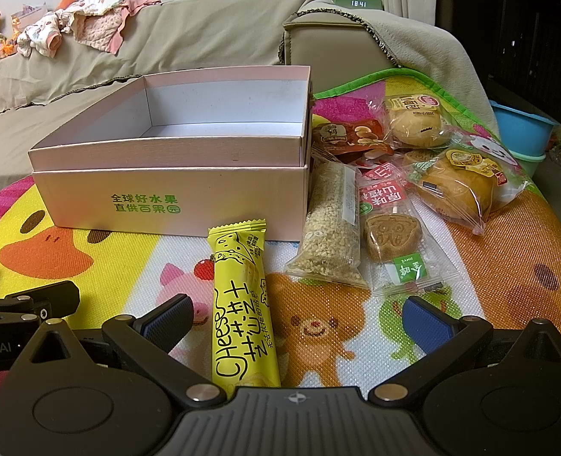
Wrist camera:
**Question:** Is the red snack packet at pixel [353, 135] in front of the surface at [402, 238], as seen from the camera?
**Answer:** No.

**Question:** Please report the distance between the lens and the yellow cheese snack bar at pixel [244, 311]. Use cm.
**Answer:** ~13.1 cm.

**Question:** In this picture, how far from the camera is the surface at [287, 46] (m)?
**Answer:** ~0.383 m.

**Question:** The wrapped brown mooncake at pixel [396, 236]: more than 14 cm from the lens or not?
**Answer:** Yes.

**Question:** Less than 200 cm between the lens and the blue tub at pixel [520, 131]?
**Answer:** Yes.

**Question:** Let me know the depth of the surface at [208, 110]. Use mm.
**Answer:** ~330 mm.

